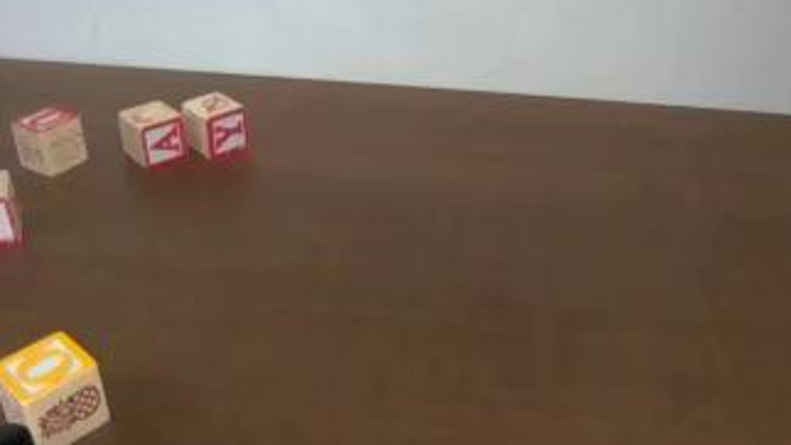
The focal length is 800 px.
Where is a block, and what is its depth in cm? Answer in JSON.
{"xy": [45, 377], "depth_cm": 30.3}
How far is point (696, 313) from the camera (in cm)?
39.4
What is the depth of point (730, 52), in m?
0.585
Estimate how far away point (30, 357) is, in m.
0.312
